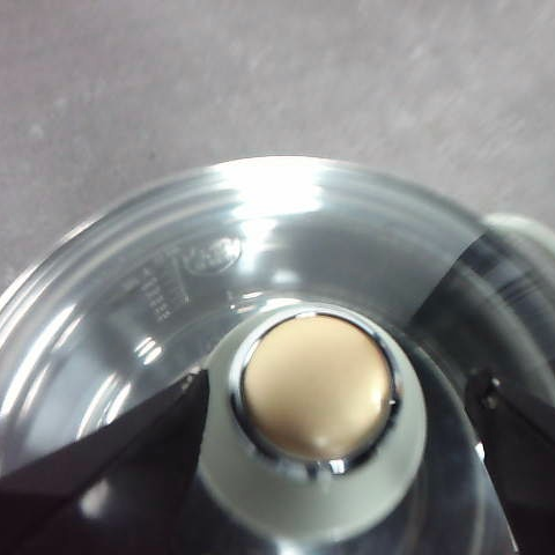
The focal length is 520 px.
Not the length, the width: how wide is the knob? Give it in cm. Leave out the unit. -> 4.0
